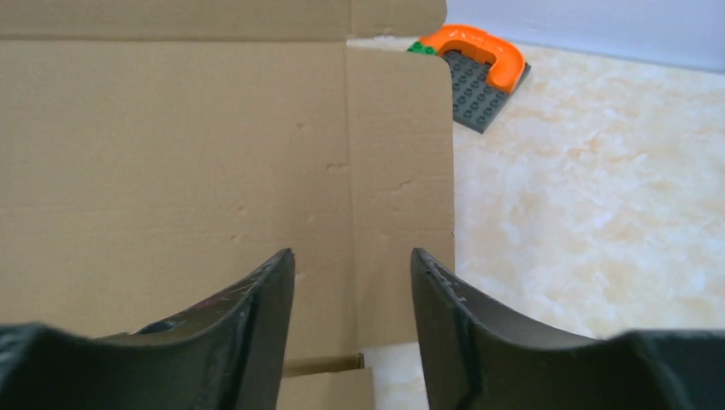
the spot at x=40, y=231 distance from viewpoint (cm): 20
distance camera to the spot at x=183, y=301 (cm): 20
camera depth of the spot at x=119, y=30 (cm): 19
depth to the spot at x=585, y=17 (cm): 46
